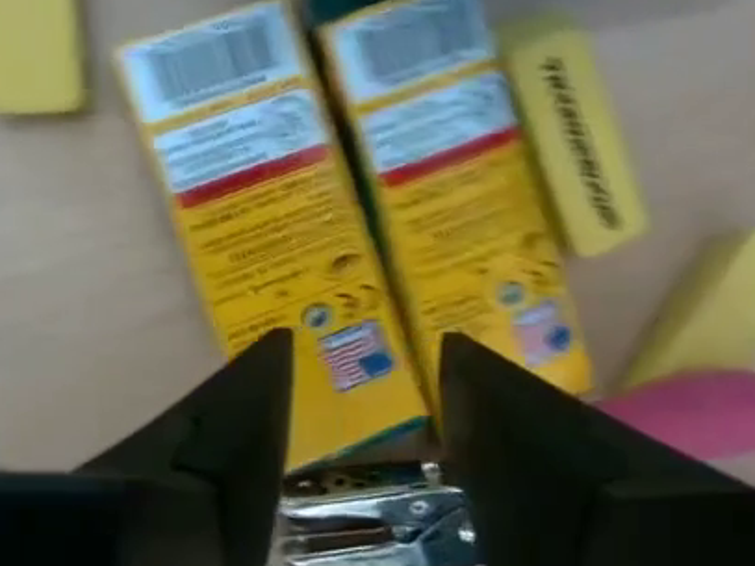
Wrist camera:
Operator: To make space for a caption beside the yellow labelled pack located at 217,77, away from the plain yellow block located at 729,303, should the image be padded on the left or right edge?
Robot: left
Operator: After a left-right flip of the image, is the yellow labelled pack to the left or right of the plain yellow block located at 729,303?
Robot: right
